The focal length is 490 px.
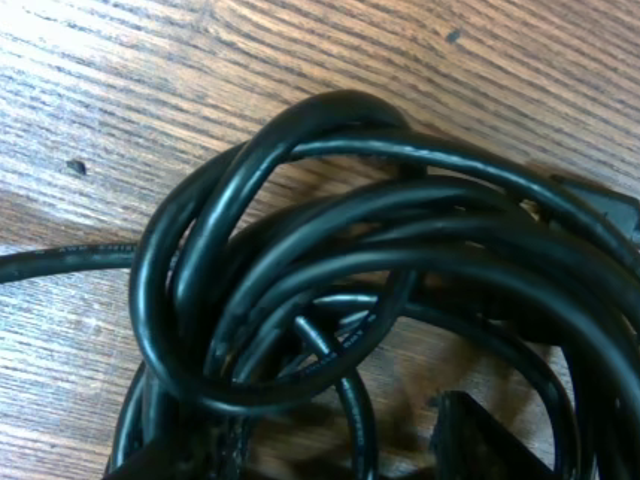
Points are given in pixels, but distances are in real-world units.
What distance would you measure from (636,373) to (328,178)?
2.83 inches

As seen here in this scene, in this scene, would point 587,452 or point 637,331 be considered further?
point 587,452

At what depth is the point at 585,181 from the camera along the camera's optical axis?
11.1 cm

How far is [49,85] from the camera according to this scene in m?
0.100

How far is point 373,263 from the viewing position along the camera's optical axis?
0.278ft

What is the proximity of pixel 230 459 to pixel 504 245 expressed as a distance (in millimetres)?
65

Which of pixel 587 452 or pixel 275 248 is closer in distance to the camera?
pixel 275 248

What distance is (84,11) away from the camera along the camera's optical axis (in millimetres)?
96

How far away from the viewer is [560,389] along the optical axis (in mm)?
115

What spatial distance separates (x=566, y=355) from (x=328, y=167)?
72 mm

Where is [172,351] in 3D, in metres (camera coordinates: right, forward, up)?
(-0.024, 0.080, -0.018)

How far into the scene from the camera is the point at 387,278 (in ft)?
0.323

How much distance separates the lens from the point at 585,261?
85 millimetres

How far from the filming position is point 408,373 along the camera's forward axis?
123 mm

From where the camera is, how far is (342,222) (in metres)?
0.085

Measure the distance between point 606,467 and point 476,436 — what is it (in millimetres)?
51

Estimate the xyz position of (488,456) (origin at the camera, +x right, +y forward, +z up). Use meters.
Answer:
(0.024, 0.068, -0.031)

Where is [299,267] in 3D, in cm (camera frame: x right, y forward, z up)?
(-0.4, 8.6, -0.5)

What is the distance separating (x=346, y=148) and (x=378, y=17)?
0.108 feet

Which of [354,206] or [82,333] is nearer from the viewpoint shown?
[354,206]

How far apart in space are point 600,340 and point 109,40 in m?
0.110
